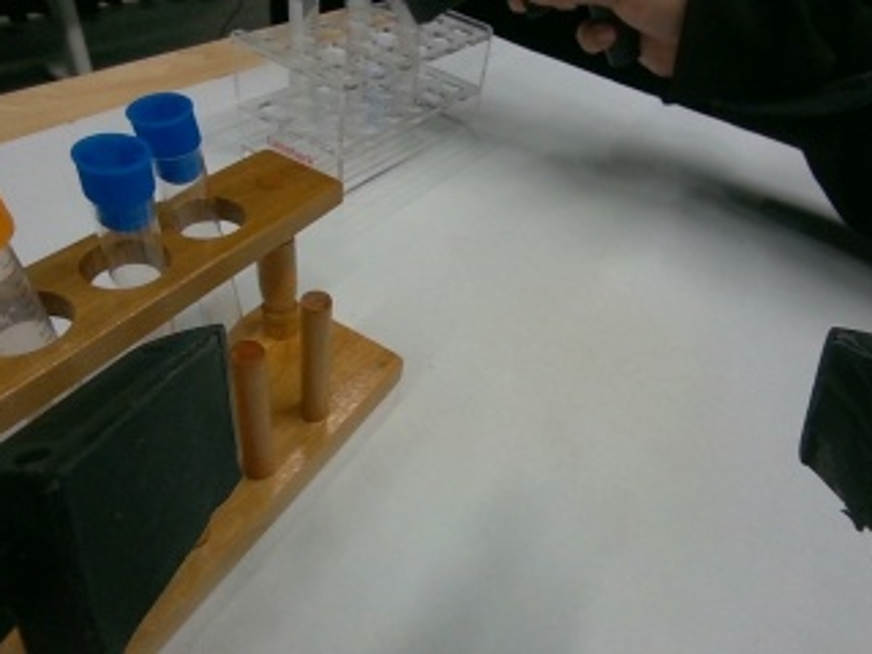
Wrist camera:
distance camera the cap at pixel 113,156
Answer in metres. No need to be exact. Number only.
0.14
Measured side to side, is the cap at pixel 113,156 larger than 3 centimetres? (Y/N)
N
